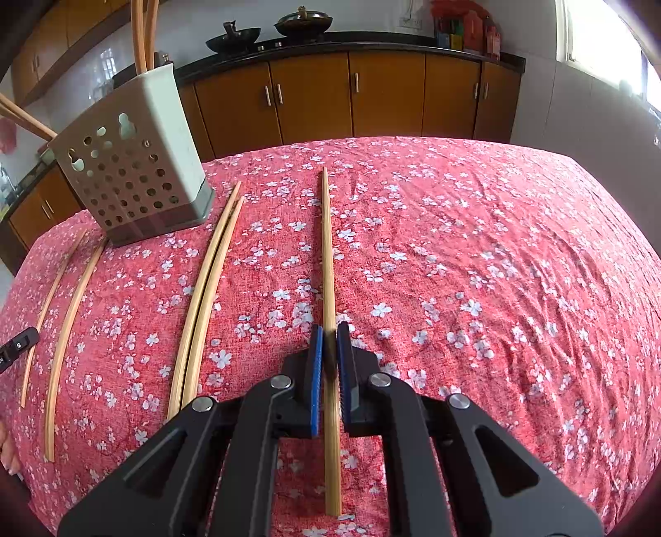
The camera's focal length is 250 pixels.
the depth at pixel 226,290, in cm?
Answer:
approximately 15.5 centimeters
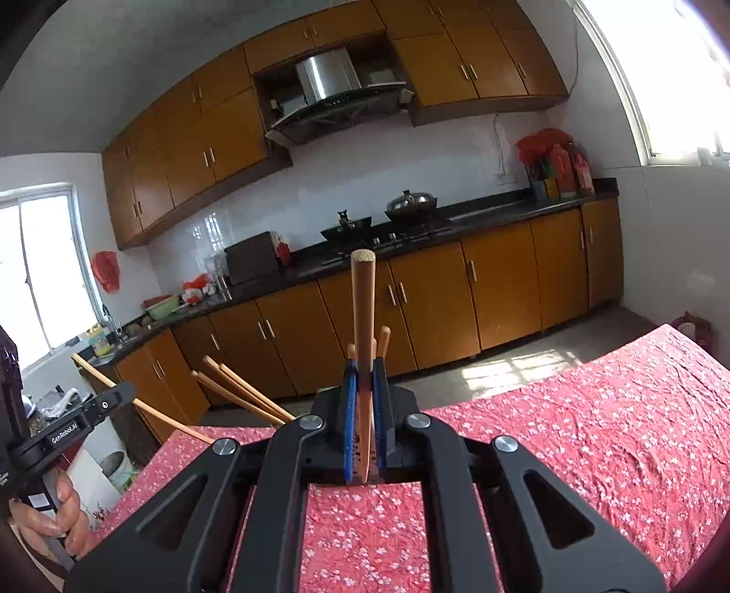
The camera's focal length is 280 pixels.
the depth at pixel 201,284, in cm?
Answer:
approximately 200.2 centimeters
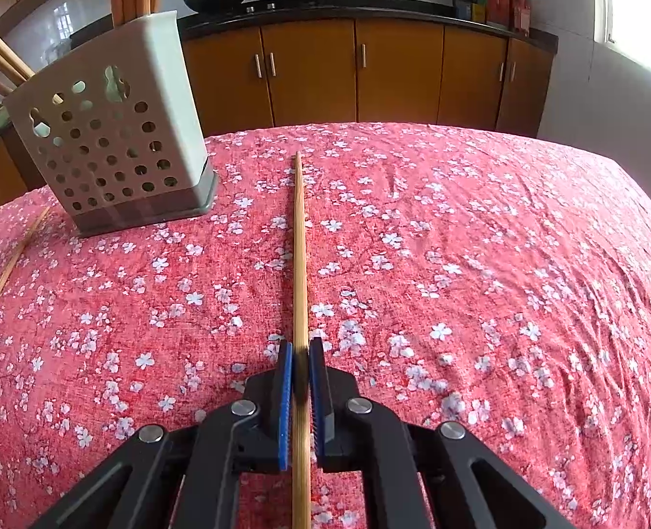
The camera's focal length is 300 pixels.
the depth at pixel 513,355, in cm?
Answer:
approximately 12.3 centimeters
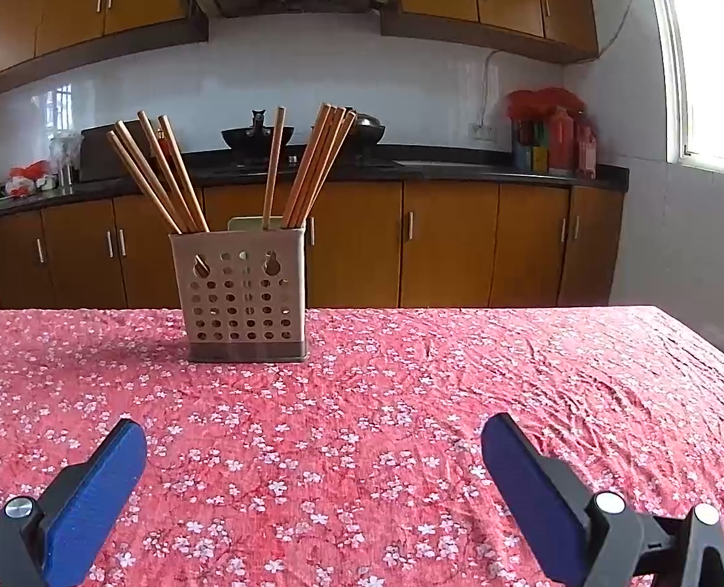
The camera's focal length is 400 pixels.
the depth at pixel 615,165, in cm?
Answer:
approximately 170.6 centimeters
